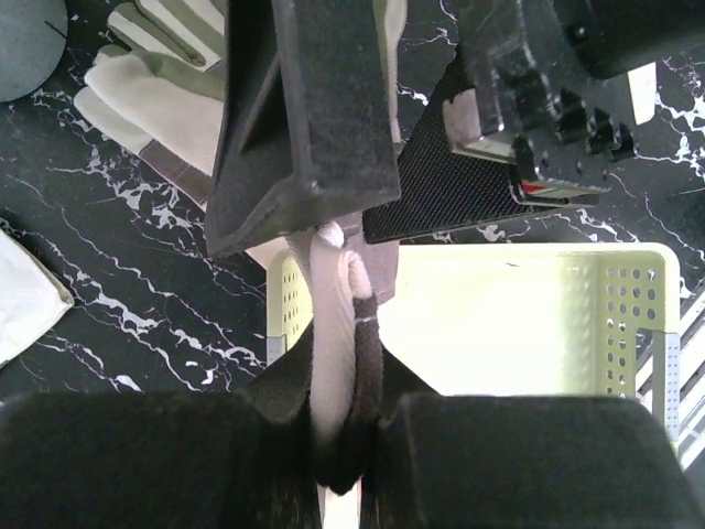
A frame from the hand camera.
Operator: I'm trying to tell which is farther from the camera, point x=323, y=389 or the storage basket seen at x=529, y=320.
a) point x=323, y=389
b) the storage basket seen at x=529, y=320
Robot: b)
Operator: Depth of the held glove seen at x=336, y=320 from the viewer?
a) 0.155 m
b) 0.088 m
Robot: b)
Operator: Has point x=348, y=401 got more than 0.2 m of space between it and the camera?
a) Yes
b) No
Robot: b)
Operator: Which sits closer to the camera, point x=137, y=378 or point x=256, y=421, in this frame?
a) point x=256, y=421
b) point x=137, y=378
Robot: a)
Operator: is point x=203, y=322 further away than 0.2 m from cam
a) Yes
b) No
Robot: a)
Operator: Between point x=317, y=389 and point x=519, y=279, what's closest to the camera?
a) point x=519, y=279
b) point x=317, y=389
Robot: b)
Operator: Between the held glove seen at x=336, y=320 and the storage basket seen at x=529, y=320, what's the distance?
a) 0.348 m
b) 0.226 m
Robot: a)
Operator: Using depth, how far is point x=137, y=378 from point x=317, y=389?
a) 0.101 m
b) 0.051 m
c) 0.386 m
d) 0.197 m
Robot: c)
